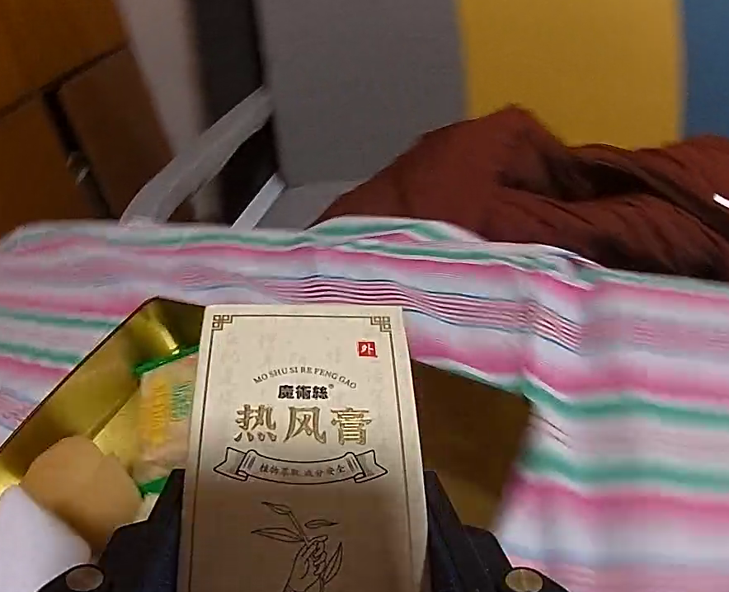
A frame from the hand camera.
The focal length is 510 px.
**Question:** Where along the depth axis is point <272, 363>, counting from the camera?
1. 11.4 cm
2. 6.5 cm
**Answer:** 1

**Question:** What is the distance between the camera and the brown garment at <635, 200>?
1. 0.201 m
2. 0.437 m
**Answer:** 2

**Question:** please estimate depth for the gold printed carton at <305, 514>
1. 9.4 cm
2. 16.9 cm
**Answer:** 1

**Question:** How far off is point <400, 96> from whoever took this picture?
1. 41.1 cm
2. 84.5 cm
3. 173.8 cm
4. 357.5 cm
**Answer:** 2

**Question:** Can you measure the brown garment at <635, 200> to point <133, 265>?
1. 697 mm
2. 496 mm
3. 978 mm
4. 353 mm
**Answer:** 2

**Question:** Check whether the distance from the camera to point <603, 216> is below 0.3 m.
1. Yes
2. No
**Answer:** 2

